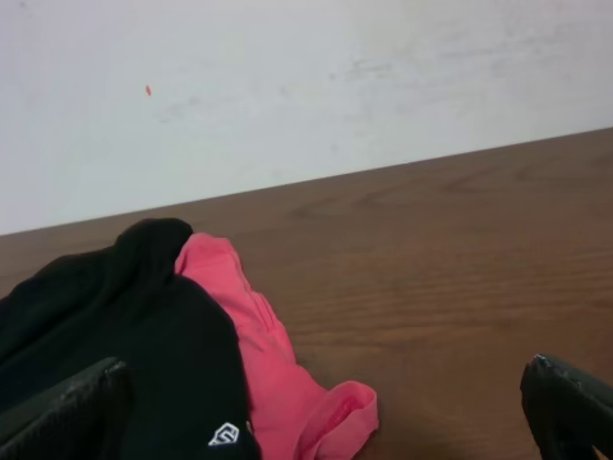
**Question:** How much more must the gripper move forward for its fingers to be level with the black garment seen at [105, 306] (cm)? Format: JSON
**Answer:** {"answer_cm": 26.0}

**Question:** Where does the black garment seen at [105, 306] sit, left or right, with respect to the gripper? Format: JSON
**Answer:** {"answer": "left"}

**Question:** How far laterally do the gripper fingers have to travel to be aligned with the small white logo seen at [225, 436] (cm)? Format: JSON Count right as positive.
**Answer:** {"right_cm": -6.3}

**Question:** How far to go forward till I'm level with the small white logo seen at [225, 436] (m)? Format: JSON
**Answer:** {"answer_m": 0.103}

